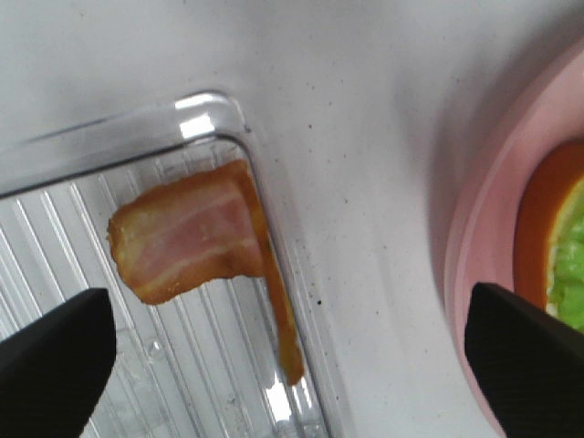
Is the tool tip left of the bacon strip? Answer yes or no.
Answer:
no
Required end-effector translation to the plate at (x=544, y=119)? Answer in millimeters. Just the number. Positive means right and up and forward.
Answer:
+99, +39, +71
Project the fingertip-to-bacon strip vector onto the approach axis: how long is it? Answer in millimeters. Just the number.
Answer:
56
